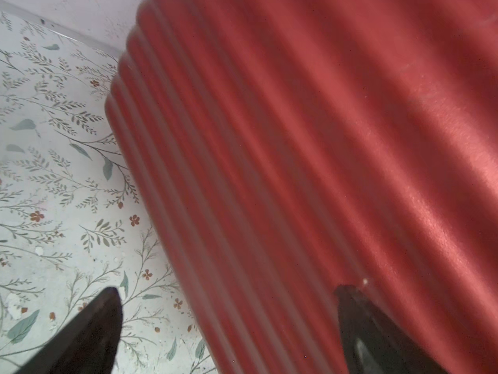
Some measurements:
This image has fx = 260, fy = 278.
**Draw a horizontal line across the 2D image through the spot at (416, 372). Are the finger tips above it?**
Yes.

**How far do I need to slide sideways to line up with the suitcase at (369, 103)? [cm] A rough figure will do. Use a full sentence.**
Taken left-right from the claw, the suitcase is located 7 cm right.

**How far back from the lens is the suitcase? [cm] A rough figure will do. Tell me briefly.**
From the lens, the suitcase is about 13 cm away.

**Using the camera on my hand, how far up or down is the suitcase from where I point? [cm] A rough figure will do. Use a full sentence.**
The TCP, moving up or down in the tool frame to center on the suitcase, needs to go 5 cm up.

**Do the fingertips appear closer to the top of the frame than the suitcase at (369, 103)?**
No.

